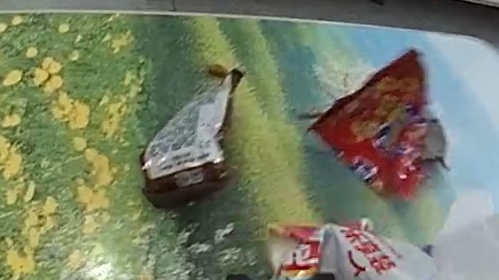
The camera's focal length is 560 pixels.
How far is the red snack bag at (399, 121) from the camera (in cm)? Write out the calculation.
Real span ≈ 6.4 cm
Edge pixels: (352, 169), (427, 94)
Apparent span = √((427 − 352)² + (169 − 94)²) = 106 px
Depth = focal length × real span ÷ apparent span = 560 × 6.4 ÷ 106 = 33.8 cm
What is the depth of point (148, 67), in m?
0.37
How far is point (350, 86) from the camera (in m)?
0.41
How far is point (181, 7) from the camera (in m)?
1.43
